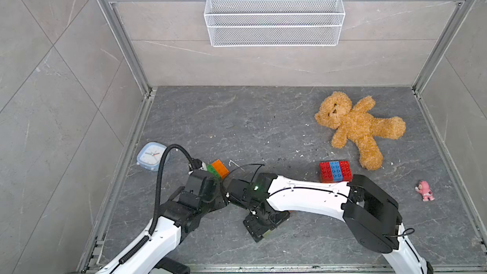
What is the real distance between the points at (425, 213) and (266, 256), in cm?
51.2
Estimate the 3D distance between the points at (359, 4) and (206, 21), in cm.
52.6
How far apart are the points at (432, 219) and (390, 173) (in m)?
0.181
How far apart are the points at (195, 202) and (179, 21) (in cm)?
66.7
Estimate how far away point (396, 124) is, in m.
0.921
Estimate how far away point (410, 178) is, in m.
0.967
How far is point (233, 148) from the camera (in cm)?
104.4
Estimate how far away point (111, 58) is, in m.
1.024
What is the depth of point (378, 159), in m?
0.943
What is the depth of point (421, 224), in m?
0.869
